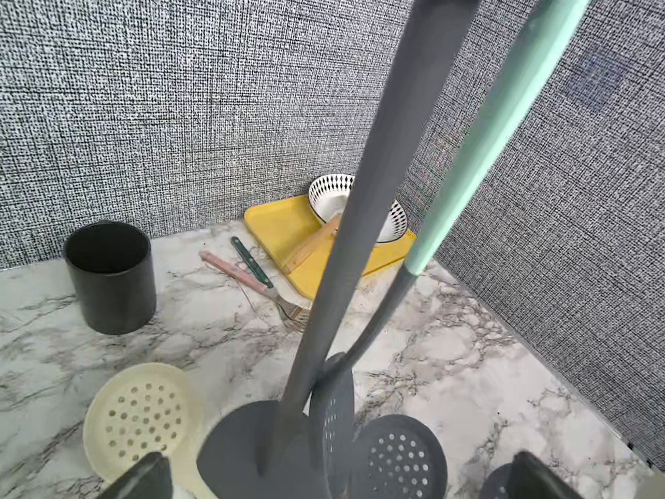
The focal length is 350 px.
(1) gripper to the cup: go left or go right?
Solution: left
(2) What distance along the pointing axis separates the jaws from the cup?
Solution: 12.1 inches
